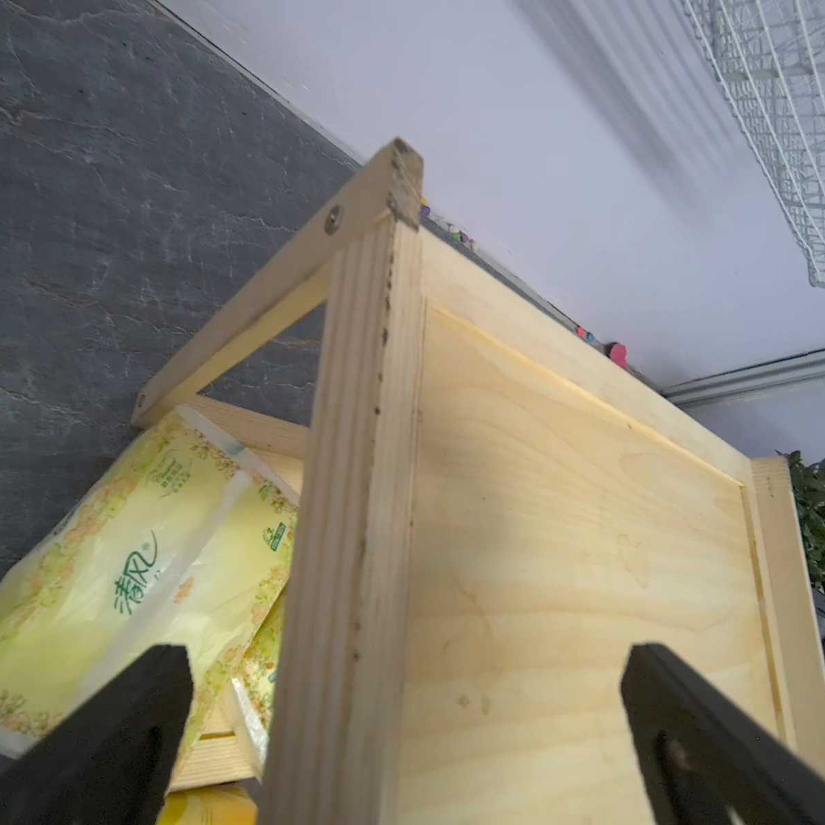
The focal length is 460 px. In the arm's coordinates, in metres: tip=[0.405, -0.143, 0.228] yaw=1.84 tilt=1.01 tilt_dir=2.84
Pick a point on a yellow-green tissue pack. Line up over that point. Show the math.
Yellow-green tissue pack: at (166, 559)
Going straight down, the gripper lands at: (398, 668)
Error right in the image ≈ -0.006 m
Error up in the image ≈ 0.022 m
Image right, in the arm's axes = (cos(yaw), sin(yaw)) = (cos(1.84), sin(1.84)) = (-0.266, 0.964)
Image up, in the arm's axes = (-sin(yaw), cos(yaw)) = (-0.964, -0.266)
Move = error right × image right + error up × image up = -0.006 × (-0.266, 0.964) + 0.022 × (-0.964, -0.266) = (-0.020, -0.012) m
Goal = tip + move = (0.405, -0.143) + (-0.020, -0.012) = (0.385, -0.155) m
Length of the move = √((-0.020)² + (-0.012)²) = 0.023 m
Lined up before moving (within 0.02 m)? 0.023 ≥ 0.02, so no
